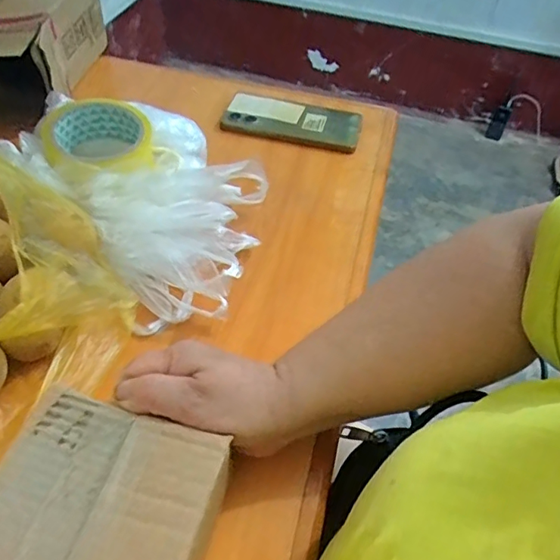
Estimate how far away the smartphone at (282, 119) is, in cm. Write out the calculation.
Edge pixels: (225, 109), (359, 134)
Physical size across the view ≈ 16.6 cm
Size in the image = √((359 - 225)² + (134 - 109)²) = 136 px
Focal length ≈ 520 px
Depth = focal length · physical size / size in the image = 520 · 16.6 / 136 = 63.5 cm
